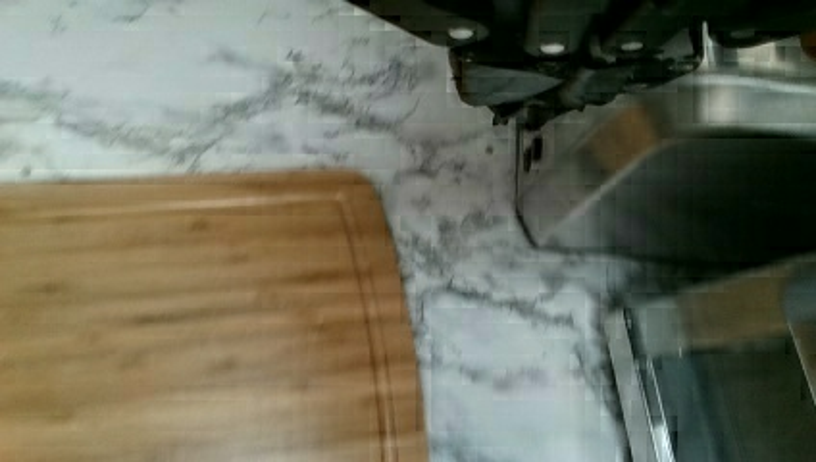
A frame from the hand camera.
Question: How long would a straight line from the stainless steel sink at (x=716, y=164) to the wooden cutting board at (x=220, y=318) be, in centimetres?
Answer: 26.6 cm

